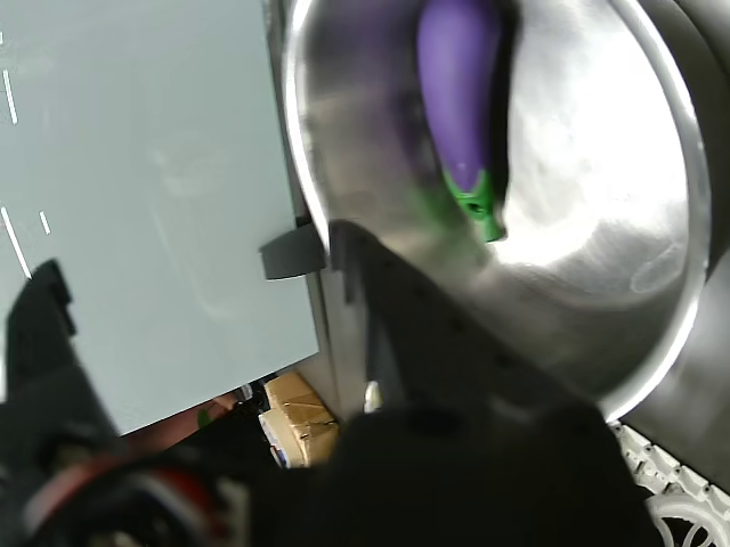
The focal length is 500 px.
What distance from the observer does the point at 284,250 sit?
490 millimetres

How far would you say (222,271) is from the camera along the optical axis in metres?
0.49

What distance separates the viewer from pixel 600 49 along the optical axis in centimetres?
18.1

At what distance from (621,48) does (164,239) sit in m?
0.41

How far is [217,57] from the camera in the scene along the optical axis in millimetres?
394

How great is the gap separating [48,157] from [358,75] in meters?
0.29

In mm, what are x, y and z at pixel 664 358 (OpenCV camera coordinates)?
(86, 23, 112)

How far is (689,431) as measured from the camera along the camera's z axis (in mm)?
207

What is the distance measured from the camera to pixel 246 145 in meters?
0.44

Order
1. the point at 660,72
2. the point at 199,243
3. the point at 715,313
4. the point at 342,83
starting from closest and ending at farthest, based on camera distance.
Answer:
the point at 660,72 < the point at 715,313 < the point at 342,83 < the point at 199,243

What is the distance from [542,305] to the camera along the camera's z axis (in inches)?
9.75

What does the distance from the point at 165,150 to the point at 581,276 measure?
35.3 centimetres

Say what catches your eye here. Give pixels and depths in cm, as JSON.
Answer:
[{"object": "pan", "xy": [594, 194], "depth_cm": 21.8}, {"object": "brinjal", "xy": [459, 86], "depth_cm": 22.7}]

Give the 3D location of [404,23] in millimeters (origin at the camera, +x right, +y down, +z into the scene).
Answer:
(26, -131, 225)

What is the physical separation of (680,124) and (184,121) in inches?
15.93

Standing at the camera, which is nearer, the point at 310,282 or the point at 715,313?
the point at 715,313

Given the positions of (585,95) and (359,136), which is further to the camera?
(359,136)

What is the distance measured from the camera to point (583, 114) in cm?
20.5
